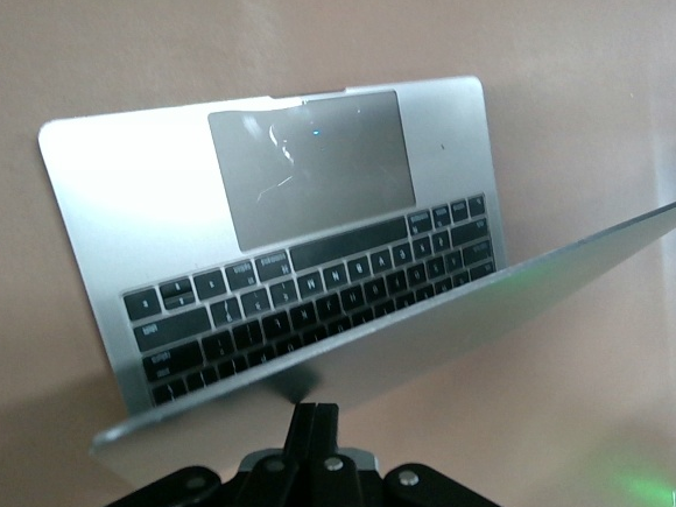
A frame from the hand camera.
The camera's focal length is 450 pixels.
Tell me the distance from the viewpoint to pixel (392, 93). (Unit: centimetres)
32 centimetres
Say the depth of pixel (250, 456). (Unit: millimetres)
129 millimetres
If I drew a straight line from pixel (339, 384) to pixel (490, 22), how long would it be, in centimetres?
32 centimetres
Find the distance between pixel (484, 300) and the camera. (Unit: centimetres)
24 centimetres
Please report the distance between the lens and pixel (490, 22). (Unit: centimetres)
37 centimetres
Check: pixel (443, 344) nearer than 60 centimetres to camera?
yes
